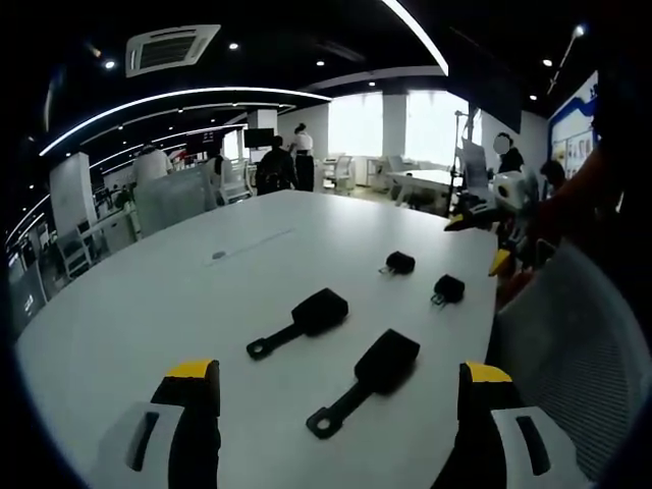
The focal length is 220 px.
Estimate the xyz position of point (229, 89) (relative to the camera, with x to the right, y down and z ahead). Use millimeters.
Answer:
(-2336, -3776, 3189)

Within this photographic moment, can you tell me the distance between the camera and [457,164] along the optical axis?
4.585 ft

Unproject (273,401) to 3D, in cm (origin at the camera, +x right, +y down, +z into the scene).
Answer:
(-7.1, 16.0, 19.9)

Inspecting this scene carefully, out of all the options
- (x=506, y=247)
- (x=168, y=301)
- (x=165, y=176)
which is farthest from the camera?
(x=165, y=176)

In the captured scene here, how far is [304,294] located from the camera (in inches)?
14.72

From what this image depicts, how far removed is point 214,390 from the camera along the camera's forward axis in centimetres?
7.0

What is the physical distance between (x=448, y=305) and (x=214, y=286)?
0.45 meters

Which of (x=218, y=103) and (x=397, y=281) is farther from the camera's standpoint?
(x=218, y=103)

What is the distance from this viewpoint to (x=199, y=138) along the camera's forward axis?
2712 millimetres

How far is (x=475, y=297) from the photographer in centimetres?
34.2

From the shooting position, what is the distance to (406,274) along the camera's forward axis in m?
0.42

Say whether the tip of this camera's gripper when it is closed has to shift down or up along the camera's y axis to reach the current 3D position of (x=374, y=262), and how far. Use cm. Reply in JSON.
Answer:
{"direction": "up", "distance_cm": 5.5}

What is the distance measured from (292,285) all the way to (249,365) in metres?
0.18

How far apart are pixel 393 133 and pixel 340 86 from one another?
193.0cm

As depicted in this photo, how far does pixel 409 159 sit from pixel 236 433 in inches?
175.36

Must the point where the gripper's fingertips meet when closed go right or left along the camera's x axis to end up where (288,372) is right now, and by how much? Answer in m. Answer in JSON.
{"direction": "left", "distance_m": 0.062}

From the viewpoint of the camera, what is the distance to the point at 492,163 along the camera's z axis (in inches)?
114.56

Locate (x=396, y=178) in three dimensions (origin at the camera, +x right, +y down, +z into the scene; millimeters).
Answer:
(622, -834, 2031)

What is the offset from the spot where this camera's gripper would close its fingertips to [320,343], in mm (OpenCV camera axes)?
(-25, 55, 164)

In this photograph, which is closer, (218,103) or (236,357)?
(236,357)

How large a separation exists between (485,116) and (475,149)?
11.892 ft

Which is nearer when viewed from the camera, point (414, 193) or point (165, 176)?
point (165, 176)

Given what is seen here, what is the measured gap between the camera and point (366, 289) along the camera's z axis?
0.38m

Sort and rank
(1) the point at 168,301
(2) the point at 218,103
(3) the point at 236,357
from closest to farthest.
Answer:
(3) the point at 236,357 < (1) the point at 168,301 < (2) the point at 218,103

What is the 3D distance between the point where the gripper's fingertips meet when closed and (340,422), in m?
0.12

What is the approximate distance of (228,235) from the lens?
64.2 cm

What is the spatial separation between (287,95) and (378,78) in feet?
8.20
